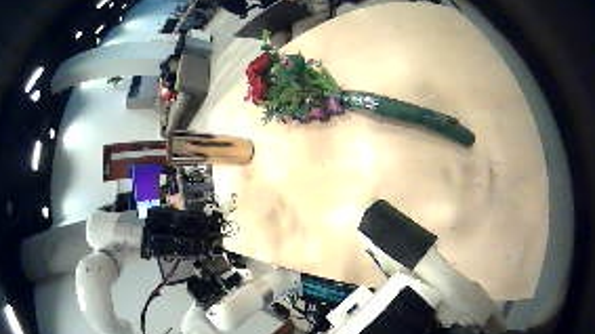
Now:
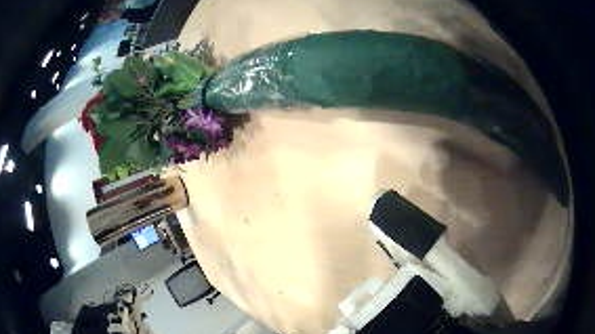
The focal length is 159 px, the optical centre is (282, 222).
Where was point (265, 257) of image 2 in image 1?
[329, 188]
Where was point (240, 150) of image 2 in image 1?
[333, 126]
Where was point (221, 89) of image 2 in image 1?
[354, 100]
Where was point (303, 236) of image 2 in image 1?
[361, 169]
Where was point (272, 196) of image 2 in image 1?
[348, 150]
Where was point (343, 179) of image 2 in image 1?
[384, 144]
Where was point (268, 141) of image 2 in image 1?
[352, 126]
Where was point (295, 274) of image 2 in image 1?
[350, 195]
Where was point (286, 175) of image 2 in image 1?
[359, 141]
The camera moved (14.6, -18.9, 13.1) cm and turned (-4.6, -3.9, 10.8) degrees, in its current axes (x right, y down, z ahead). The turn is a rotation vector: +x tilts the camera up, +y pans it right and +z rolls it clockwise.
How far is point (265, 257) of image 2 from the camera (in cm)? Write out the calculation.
Match in image 1: (329, 188)
Lens distortion: small
Without the rotation = (329, 188) rotated by (4.6, 3.9, -10.8) degrees = (333, 164)
Shift in y = 164 − 257 = -93 px
Pixels from centre = 164 − 222 = -58 px
Depth = (focal length × move down − pixels from centre × move ahead) ÷ shift = (159 × (-18.9) − (-58) × 13.1) ÷ (-93) = (-3005.1 − (-759.8)) ÷ (-93) = -2245.3 ÷ (-93) = 24.1 cm
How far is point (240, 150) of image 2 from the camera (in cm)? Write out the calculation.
Match in image 1: (333, 126)
Lens distortion: too large to triangulate
Estimated depth ≈ 17.8 cm
